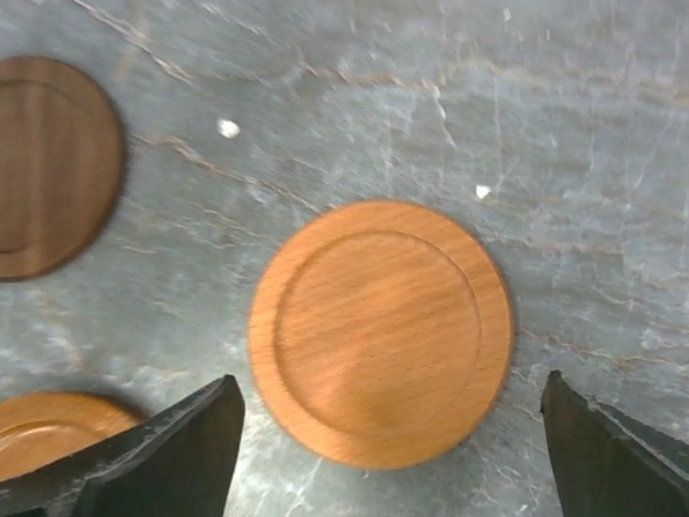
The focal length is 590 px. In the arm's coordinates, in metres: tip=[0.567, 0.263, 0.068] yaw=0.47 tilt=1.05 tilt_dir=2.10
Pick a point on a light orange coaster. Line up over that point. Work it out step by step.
Light orange coaster: pixel (379, 332)
Where the gripper would land: (406, 396)
Gap right in the picture ≈ -0.008 m
Gap up in the picture ≈ 0.021 m
Picture right, in the arm's axes = (cos(yaw), sin(yaw)) = (cos(0.47), sin(0.47)) = (0.892, 0.453)
Picture up, in the arm's axes = (-sin(yaw), cos(yaw)) = (-0.453, 0.892)
Move = gap right × picture right + gap up × picture up = -0.008 × (0.892, 0.453) + 0.021 × (-0.453, 0.892) = (-0.017, 0.015) m
Target = tip + move = (0.567, 0.263) + (-0.017, 0.015) = (0.550, 0.278) m
Distance to move = √((-0.017)² + 0.015²) = 0.023 m
Already lined up (within 0.02 m)? 0.023 ≥ 0.02, so no
